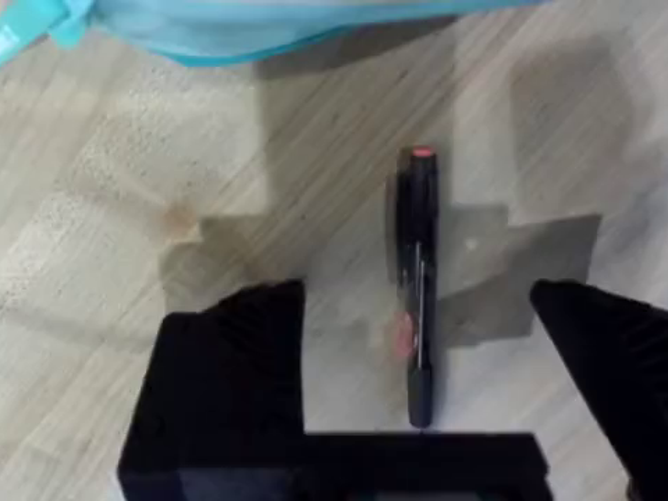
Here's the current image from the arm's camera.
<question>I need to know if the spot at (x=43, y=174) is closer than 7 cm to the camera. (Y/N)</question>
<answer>N.</answer>
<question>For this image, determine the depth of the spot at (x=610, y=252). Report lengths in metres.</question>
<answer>About 0.233 m.</answer>
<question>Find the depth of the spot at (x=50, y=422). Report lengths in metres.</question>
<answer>About 0.204 m.</answer>
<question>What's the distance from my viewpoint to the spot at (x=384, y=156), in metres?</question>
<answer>About 0.191 m.</answer>
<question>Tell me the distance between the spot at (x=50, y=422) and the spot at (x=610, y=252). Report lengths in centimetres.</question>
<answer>About 25.3 cm.</answer>
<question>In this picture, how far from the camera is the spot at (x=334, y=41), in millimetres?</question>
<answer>About 172 mm.</answer>
